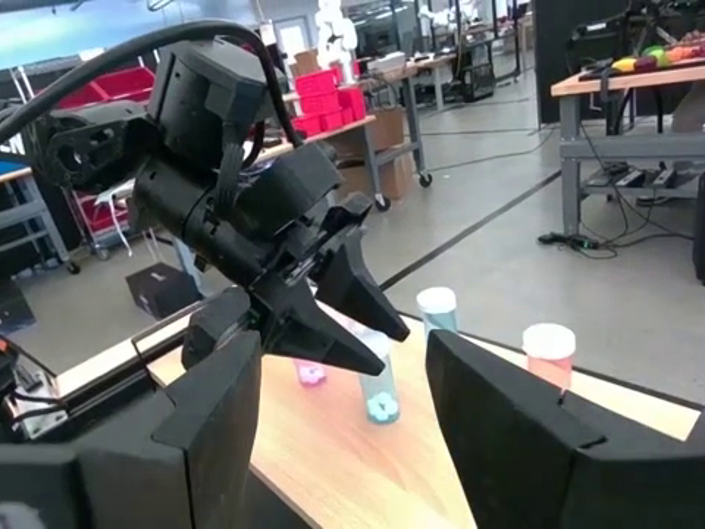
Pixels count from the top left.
The approach-axis offset between the TCP and the white cap near (x=548, y=338) is 5.5 in.
To grasp the white cap near (x=548, y=338), the jaws have to slide right.
